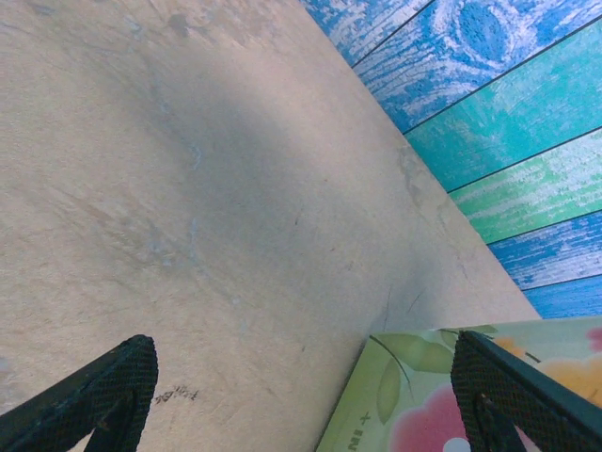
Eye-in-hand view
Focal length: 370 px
**Question:** Of pixel (x=378, y=32) and pixel (x=220, y=31), which lies nearer to the camera?
A: pixel (x=378, y=32) B: pixel (x=220, y=31)
**Answer:** B

**Question:** Of pixel (x=366, y=395) and pixel (x=498, y=414), which lies nearer to the camera?
A: pixel (x=498, y=414) B: pixel (x=366, y=395)
**Answer:** A

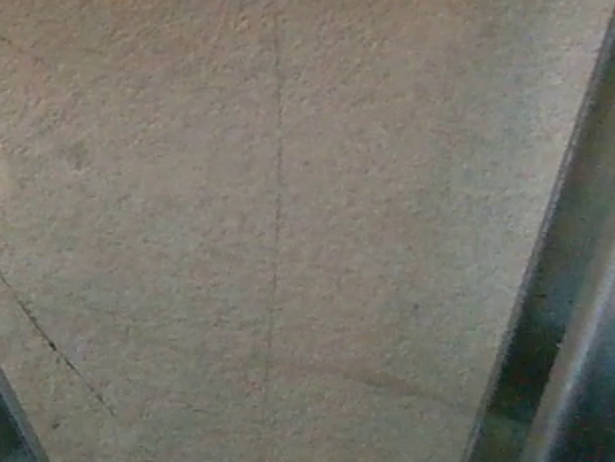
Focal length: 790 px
**Question:** Of pixel (x=222, y=460) and pixel (x=599, y=279), which lies nearer to the camera?
A: pixel (x=599, y=279) B: pixel (x=222, y=460)
**Answer:** A

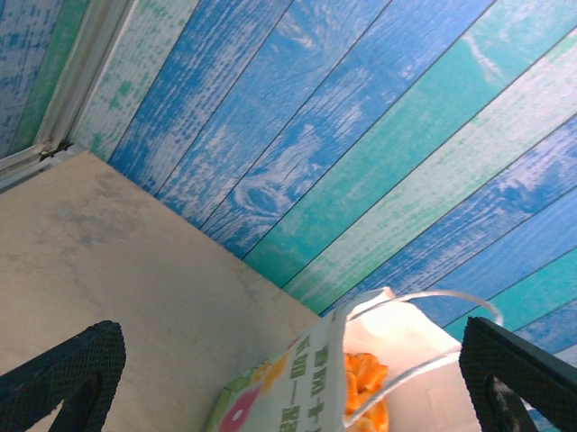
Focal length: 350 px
**Question:** Of pixel (x=382, y=41) and pixel (x=457, y=373), which lies nearer to the camera?
A: pixel (x=382, y=41) B: pixel (x=457, y=373)
**Answer:** B

